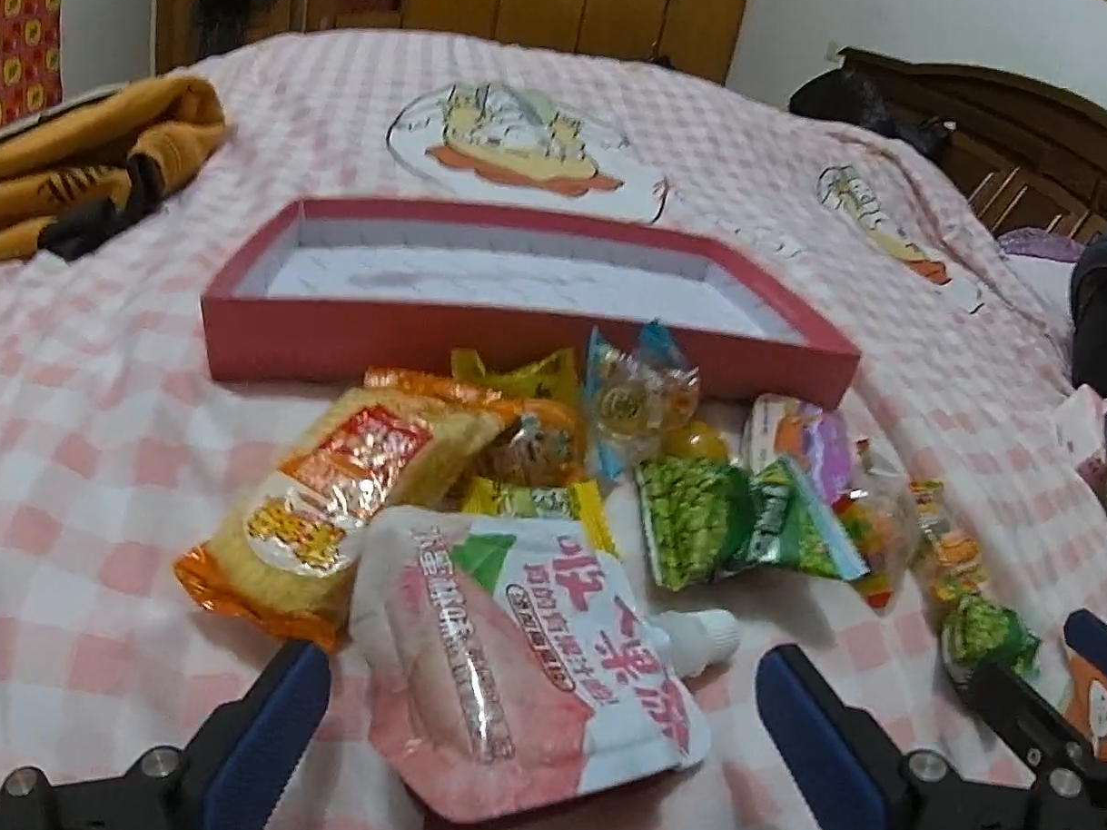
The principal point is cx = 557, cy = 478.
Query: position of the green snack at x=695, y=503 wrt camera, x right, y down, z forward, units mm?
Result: 48, 4, 167
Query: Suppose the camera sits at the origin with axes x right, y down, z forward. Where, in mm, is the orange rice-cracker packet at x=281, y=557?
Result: -59, 15, 118
